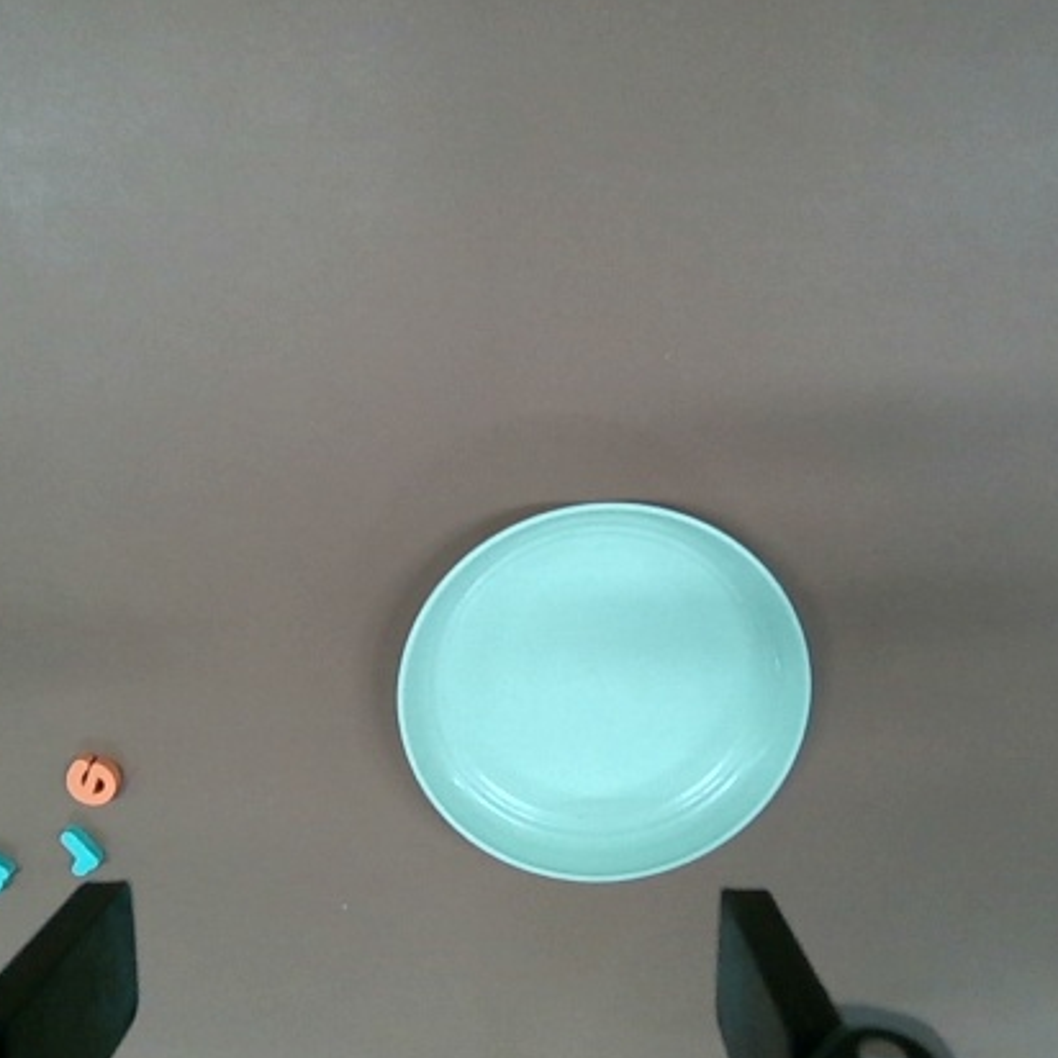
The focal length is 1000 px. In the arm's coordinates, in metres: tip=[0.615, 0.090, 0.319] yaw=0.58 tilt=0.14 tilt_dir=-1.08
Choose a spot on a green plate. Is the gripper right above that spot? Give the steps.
Green plate: at (604, 692)
Spot straight below the gripper: (479, 503)
Gap right in the picture ~ 0.062 m
Gap up in the picture ~ -0.098 m
Picture right, in the arm's axes = (cos(yaw), sin(yaw)) = (cos(0.58), sin(0.58)) = (0.836, 0.548)
Picture up, in the arm's axes = (-sin(yaw), cos(yaw)) = (-0.548, 0.836)
Move = gap right * picture right + gap up * picture up = 0.062 * (0.836, 0.548) + (-0.098) * (-0.548, 0.836) = (0.106, -0.048) m
New position = tip + move = (0.615, 0.090) + (0.106, -0.048) = (0.721, 0.042) m
Length of the move = sqrt(0.106**2 + (-0.048)**2) = 0.116 m
Lined up (within 0.02 m)? 0.116 >= 0.02, so no
